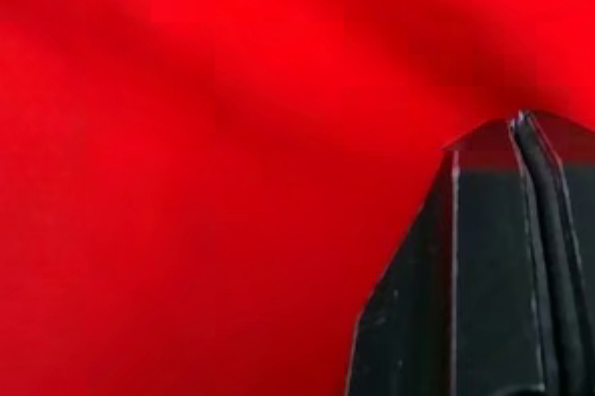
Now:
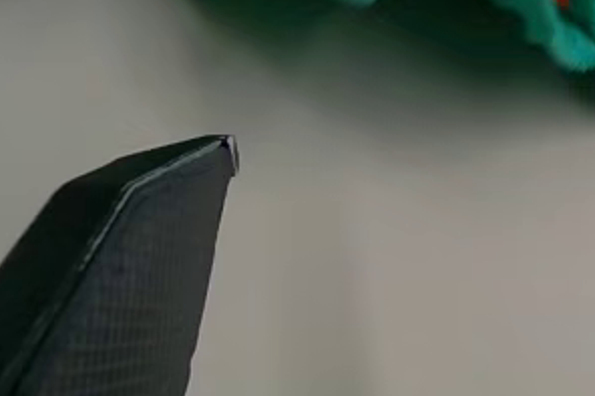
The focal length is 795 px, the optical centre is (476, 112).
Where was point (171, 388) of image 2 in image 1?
on the gripper
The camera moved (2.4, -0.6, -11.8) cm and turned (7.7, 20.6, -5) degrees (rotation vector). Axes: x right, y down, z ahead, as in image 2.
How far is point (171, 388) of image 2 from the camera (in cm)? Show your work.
Same point in image 1: it moves with the camera, so can't triangulate
Estimated depth ~ 7.9 cm
